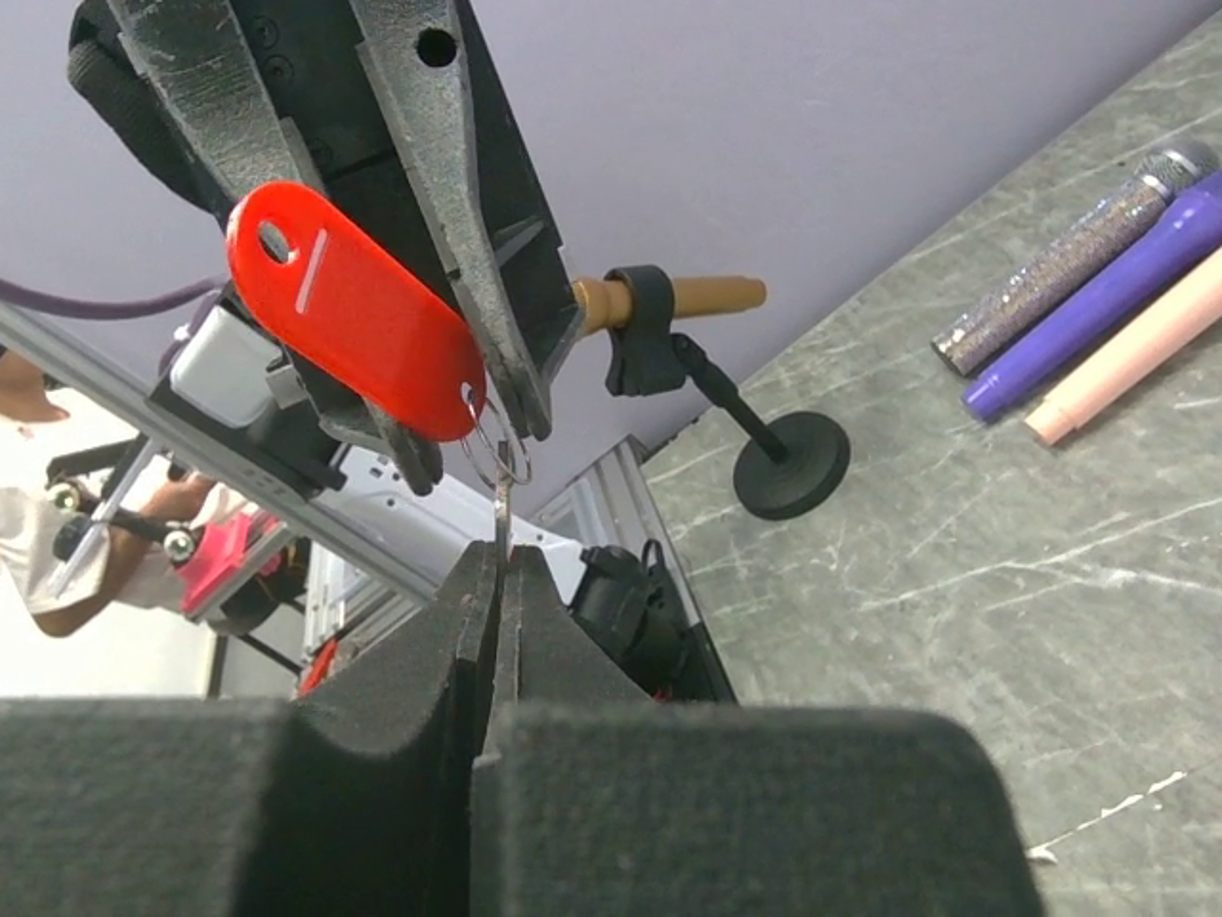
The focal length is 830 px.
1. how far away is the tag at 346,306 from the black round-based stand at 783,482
64.2 cm.
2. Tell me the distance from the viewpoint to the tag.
14.0 cm.
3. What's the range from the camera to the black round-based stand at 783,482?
73.0 cm.
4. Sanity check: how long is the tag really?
5.7 cm.
